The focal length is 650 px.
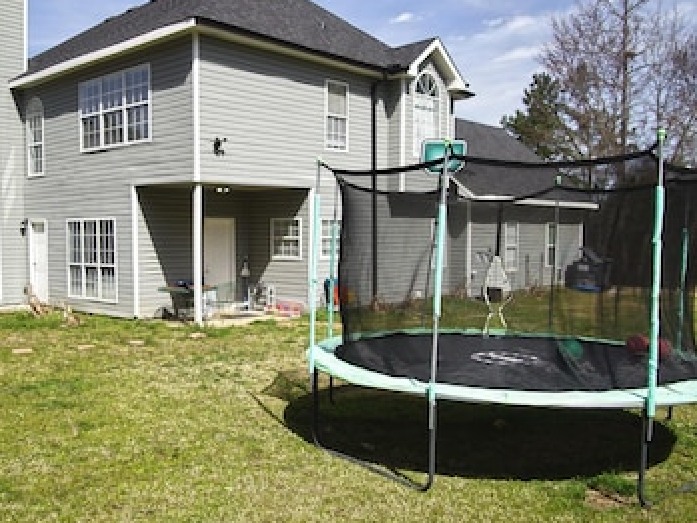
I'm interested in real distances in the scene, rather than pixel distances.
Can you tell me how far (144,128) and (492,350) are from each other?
27.8ft

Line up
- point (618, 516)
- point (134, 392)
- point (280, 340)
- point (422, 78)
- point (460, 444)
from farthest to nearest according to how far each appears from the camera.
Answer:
1. point (422, 78)
2. point (280, 340)
3. point (134, 392)
4. point (460, 444)
5. point (618, 516)

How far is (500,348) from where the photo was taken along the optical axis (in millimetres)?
6465

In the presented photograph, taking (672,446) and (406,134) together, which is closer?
(672,446)

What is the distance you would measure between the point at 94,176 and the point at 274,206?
3.88m

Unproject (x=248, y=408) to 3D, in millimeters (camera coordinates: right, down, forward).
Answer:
(-972, 1415, 6141)

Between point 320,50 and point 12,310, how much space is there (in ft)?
28.5

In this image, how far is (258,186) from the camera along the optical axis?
12824 millimetres

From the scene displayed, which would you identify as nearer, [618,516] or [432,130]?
[618,516]

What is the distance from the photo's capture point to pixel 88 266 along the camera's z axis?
1316 centimetres

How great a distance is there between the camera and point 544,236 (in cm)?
599

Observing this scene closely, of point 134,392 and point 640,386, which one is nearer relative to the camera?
point 640,386

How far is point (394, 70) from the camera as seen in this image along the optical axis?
48.3 feet

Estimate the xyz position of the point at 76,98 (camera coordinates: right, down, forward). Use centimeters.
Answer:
(-588, -354, 1336)

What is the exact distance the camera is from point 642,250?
4.74 m

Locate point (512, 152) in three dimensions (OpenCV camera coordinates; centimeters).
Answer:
(526, -358, 2253)

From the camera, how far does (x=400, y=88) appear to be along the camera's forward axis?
15.0 m

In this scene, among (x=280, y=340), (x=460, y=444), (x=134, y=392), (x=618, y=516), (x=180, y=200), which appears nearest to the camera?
(x=618, y=516)

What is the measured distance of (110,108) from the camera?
12622 millimetres

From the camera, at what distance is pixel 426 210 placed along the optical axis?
5.67 m

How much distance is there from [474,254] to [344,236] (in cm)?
182

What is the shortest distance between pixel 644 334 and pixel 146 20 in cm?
1169

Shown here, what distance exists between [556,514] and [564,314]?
1902mm
